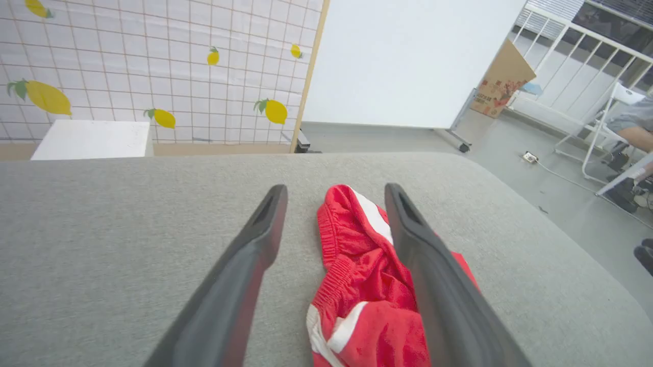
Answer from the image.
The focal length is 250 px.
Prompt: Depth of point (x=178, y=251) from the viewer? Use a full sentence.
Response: The photo places point (x=178, y=251) at a depth of 0.222 metres.

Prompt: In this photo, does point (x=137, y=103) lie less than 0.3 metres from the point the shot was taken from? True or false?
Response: false

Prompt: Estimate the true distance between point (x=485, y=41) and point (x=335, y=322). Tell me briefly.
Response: Straight-line distance, point (x=485, y=41) to point (x=335, y=322): 1.574 metres.

